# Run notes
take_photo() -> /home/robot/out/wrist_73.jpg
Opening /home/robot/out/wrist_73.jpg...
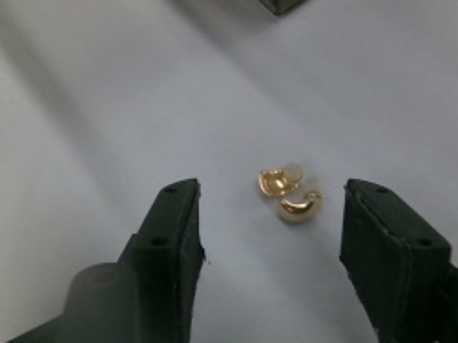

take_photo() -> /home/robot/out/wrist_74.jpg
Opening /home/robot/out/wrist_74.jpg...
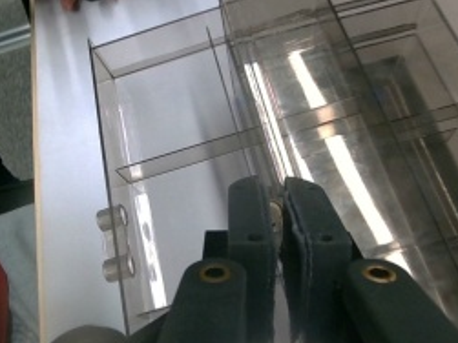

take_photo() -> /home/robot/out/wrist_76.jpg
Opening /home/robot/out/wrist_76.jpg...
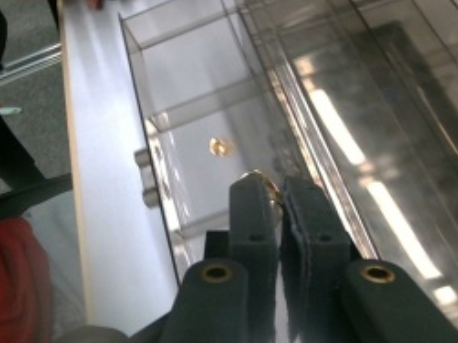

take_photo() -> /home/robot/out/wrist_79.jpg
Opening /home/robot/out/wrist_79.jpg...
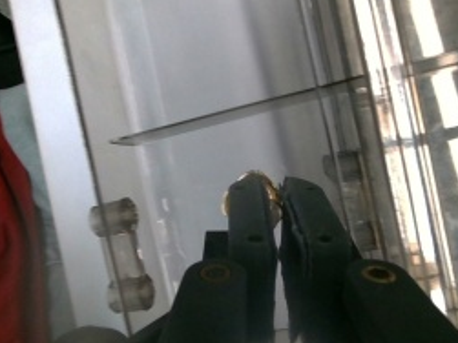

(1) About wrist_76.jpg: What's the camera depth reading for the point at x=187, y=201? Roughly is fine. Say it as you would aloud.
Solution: thirty centimetres
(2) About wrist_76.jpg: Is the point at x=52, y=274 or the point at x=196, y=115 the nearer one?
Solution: the point at x=196, y=115
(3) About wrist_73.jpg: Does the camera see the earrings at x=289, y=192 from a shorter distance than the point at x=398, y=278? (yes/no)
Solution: no
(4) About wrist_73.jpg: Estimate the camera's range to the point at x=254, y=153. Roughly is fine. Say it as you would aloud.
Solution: fifteen centimetres
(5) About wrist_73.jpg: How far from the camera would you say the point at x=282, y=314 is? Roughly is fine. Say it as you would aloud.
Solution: thirteen centimetres
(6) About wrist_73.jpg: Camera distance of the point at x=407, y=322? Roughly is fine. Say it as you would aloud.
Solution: seven centimetres
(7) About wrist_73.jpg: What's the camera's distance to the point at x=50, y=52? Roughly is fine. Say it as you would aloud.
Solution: eighteen centimetres
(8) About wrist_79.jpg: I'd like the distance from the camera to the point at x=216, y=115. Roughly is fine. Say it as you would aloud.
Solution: twenty centimetres
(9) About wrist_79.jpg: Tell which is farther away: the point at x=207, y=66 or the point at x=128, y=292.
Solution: the point at x=207, y=66
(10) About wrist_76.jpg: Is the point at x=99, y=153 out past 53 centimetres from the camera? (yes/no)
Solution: no
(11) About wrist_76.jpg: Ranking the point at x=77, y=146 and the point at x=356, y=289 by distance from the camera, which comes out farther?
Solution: the point at x=77, y=146
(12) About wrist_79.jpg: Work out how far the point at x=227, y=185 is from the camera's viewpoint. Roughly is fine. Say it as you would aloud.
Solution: twenty centimetres
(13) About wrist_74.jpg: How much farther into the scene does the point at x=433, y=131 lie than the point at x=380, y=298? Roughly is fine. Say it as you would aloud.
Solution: twenty centimetres
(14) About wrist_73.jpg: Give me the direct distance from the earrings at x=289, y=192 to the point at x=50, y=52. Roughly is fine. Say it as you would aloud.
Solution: twelve centimetres
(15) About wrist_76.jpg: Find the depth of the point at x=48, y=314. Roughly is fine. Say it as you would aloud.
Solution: thirty-eight centimetres
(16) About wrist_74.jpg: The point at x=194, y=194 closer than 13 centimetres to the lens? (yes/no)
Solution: no
